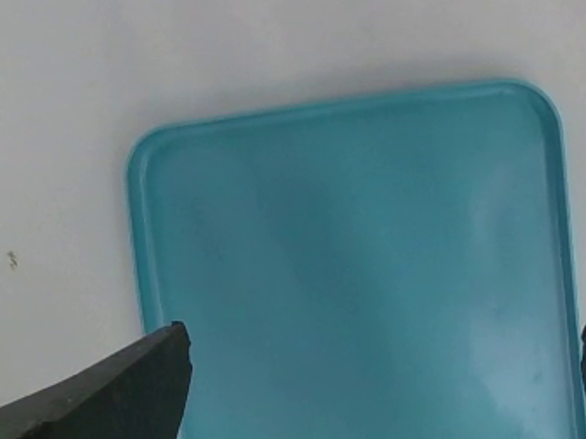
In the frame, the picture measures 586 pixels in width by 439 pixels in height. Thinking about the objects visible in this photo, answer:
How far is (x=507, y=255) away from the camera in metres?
0.279

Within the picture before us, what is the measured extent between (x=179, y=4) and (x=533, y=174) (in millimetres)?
169

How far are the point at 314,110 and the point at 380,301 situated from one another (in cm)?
8.7

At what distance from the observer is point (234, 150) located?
306mm

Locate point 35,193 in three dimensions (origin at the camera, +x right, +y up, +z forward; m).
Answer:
(-0.117, 0.011, 0.332)

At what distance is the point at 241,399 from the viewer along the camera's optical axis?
1.033 feet

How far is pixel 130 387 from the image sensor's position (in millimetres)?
121

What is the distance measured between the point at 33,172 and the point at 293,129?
0.409ft

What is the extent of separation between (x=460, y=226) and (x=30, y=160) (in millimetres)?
199

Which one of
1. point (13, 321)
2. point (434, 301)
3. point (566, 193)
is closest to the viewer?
point (566, 193)

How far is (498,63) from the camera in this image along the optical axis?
27.4cm

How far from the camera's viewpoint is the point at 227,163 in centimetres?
30.7

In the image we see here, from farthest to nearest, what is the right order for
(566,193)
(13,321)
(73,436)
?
(13,321) > (566,193) > (73,436)

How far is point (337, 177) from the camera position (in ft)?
0.967

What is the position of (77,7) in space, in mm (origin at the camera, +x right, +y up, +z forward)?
(-94, 93, 319)

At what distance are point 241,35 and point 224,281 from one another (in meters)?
0.108

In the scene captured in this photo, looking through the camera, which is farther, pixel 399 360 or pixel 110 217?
pixel 110 217

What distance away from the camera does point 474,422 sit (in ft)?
0.944

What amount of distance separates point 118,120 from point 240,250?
8.0 centimetres

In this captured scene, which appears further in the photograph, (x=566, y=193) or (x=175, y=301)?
(x=175, y=301)

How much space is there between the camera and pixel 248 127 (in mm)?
303

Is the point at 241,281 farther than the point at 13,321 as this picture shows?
No

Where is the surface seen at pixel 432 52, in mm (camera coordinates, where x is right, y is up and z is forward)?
(58, 69, 281)
